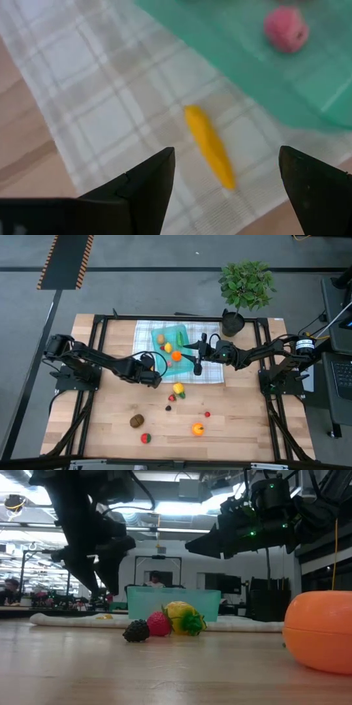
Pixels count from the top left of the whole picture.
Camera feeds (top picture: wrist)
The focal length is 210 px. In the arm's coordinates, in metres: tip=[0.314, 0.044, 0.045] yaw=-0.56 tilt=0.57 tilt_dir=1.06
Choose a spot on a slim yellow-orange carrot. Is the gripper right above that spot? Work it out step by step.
Slim yellow-orange carrot: at (210, 147)
Spot straight below the gripper: (219, 159)
Error right in the image: about -0.005 m
Error up in the image: about 0.008 m
Image right, in the arm's axes = (cos(yaw), sin(yaw)) = (cos(-0.56), sin(-0.56)) = (0.847, -0.531)
Image up, in the arm's axes = (-sin(yaw), cos(yaw)) = (0.531, 0.847)
Move = error right * image right + error up * image up = -0.005 * (0.847, -0.531) + 0.008 * (0.531, 0.847) = (0.000, 0.009) m
New position = tip + move = (0.314, 0.044) + (0.000, 0.009) = (0.314, 0.053) m
Distance to move = sqrt(0.000^2 + 0.009^2) = 0.009 m
Lined up (within 0.02 m)? 0.009 < 0.02, so yes
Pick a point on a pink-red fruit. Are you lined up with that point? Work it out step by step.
Pink-red fruit: at (286, 29)
Spot straight below the gripper: (219, 159)
Error right in the image: about 0.048 m
Error up in the image: about 0.088 m
Image right, in the arm's axes = (cos(yaw), sin(yaw)) = (cos(-0.56), sin(-0.56)) = (0.847, -0.531)
Image up, in the arm's axes = (-sin(yaw), cos(yaw)) = (0.531, 0.847)
Move = error right * image right + error up * image up = 0.048 * (0.847, -0.531) + 0.088 * (0.531, 0.847) = (0.087, 0.049) m
New position = tip + move = (0.314, 0.044) + (0.087, 0.049) = (0.401, 0.093) m
Distance to move = sqrt(0.087^2 + 0.049^2) = 0.100 m
Lined up (within 0.02 m)? 0.100 >= 0.02, so no
